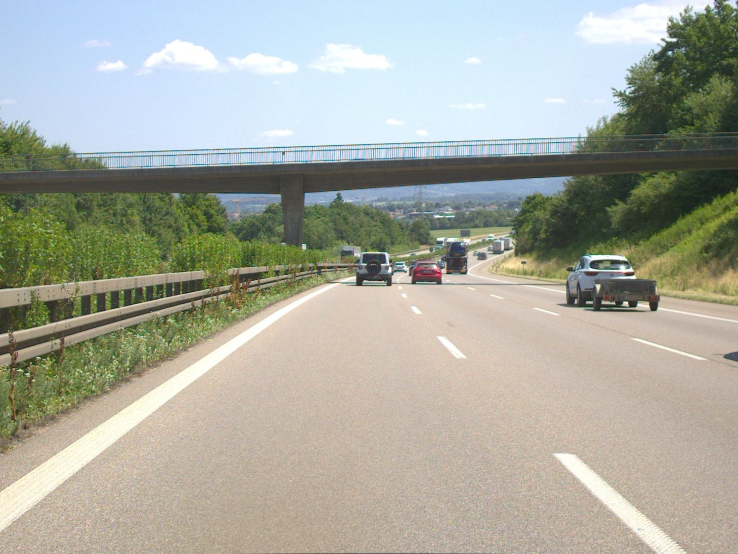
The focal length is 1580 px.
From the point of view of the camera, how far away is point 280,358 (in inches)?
873

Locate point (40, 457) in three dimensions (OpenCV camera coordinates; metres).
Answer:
(-2.38, 1.30, 11.42)

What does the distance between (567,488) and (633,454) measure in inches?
74.2

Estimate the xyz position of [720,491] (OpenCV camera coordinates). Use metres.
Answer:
(2.28, 1.38, 10.26)

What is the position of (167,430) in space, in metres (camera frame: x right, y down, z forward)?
(-1.69, 1.27, 13.23)

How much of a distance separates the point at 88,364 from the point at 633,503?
9.45 metres

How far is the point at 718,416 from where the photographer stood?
588 inches

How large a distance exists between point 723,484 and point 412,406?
5.37 meters

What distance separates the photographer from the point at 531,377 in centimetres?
1912

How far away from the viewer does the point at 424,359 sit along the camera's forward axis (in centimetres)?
2222

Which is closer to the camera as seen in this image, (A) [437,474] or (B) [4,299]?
(A) [437,474]

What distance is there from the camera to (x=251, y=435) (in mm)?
12953

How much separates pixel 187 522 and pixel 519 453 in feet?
12.5

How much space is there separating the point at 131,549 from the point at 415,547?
1443 millimetres

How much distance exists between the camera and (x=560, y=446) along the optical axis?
12453 mm

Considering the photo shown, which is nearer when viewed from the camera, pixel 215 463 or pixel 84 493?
pixel 84 493

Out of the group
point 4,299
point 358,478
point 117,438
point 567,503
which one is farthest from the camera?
point 4,299

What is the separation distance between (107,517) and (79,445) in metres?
3.22

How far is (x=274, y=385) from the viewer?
1780 cm

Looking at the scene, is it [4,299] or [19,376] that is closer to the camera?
[19,376]

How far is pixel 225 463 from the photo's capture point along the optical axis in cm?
1121

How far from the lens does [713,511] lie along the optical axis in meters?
9.42

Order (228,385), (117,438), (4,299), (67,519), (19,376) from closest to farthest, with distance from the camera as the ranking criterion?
1. (67,519)
2. (117,438)
3. (19,376)
4. (4,299)
5. (228,385)
